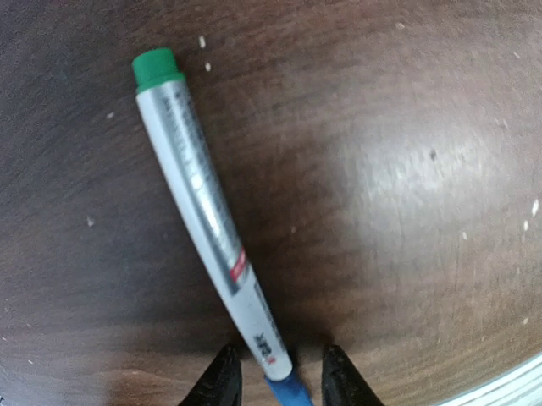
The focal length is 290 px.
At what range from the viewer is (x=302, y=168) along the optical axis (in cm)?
6.6

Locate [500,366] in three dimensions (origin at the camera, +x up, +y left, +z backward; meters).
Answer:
(-0.090, -0.130, -0.114)

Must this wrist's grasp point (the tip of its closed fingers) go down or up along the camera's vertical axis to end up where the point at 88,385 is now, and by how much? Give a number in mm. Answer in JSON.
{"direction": "down", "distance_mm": 48}

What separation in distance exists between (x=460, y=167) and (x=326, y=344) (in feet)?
0.24

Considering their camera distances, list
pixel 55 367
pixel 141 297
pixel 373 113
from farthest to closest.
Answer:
pixel 55 367
pixel 141 297
pixel 373 113

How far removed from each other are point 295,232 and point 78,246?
69mm

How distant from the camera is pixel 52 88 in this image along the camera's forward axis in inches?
2.16

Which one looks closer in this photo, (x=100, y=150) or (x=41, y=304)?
(x=100, y=150)

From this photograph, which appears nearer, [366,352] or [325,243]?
[325,243]

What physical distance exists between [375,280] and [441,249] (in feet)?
0.07

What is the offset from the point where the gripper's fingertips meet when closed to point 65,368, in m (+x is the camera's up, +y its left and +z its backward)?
(-0.035, 0.120, -0.019)

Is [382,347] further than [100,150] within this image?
Yes

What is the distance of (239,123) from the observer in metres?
0.06

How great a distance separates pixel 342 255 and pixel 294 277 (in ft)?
0.05

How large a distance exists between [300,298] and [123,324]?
67 millimetres

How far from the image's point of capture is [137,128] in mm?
61

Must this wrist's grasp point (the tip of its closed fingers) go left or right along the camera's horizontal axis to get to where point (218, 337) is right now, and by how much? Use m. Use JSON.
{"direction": "left", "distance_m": 0.022}

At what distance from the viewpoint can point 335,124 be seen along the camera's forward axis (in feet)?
0.20

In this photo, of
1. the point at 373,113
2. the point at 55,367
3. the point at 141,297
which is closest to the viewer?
the point at 373,113

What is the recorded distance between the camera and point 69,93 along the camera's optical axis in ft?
0.18

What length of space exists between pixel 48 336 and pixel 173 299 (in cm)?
8.8

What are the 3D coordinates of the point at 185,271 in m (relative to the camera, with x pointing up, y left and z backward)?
(-0.017, 0.027, -0.079)

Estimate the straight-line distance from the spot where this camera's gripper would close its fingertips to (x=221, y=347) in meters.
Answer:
0.02

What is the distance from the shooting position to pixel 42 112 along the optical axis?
0.189 feet

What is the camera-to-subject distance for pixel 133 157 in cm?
6.4

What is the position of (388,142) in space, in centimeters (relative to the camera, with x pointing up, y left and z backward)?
(1.6, -2.6, -6.3)

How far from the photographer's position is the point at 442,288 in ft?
0.27
